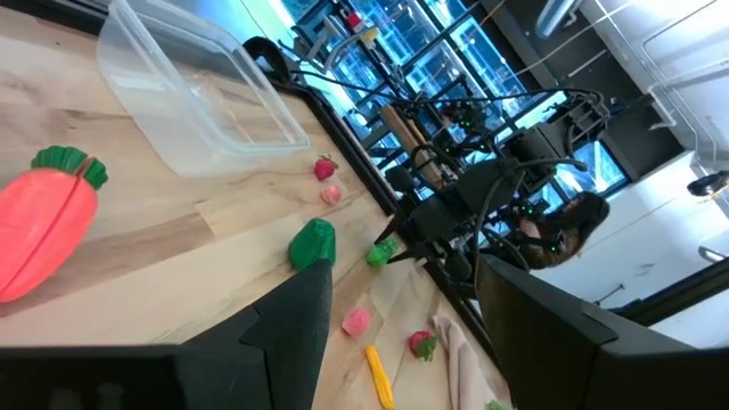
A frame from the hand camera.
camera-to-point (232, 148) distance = 0.29m
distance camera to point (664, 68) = 3.50m
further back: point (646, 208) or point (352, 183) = point (646, 208)
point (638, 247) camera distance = 3.94m
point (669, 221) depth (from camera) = 3.84m
